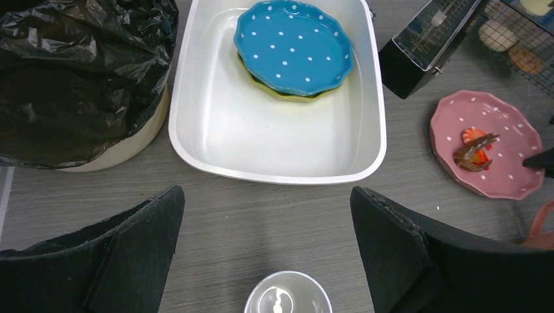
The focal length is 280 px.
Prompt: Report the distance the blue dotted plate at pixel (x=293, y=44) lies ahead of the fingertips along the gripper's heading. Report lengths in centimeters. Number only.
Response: 36.3

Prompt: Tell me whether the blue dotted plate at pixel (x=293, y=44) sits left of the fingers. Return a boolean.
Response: false

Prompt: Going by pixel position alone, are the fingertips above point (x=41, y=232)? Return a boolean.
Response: true

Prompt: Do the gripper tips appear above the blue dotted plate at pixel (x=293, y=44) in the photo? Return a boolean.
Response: false

